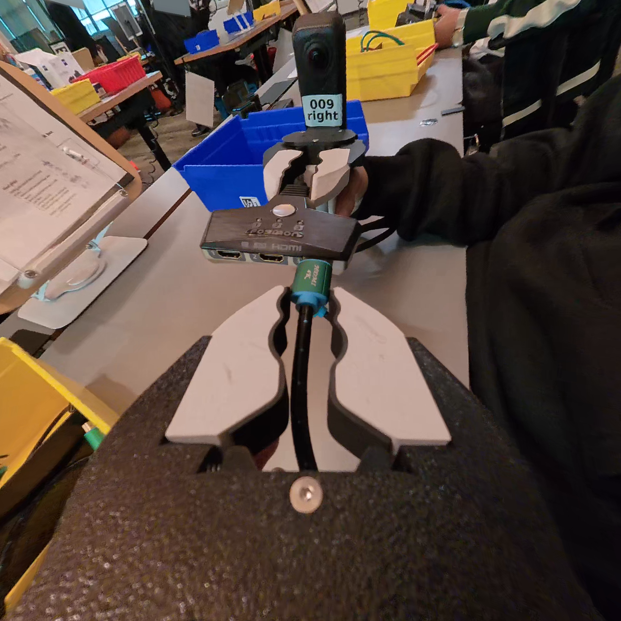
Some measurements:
depth of the surface at (25,232)
(A) 57.3 cm
(B) 35.4 cm

B

How much more distant than the surface at (521,231) is the surface at (21,168)?
(A) 10.9 cm
(B) 18.0 cm

A

How far does the surface at (229,222) sit from the surface at (4,142)?
(A) 45.9 cm
(B) 92.7 cm
(C) 65.2 cm
(D) 32.3 cm

A

